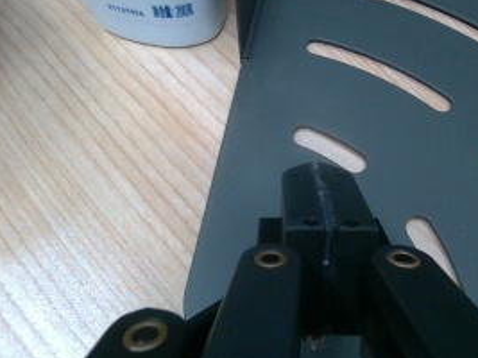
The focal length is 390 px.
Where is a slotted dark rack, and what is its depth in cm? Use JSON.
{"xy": [435, 178], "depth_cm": 12.1}
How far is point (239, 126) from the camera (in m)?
0.128
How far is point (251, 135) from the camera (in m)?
0.127
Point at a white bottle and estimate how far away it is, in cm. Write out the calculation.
Location: (158, 4)
Opposite edges: (90, 6), (224, 6)
Size in the image = 224 − 90 = 134 px
Actual size ≈ 4.8 cm
Depth = focal length × actual size ÷ size in the image = 390 × 4.8 ÷ 134 = 14.0 cm
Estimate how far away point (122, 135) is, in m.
0.128
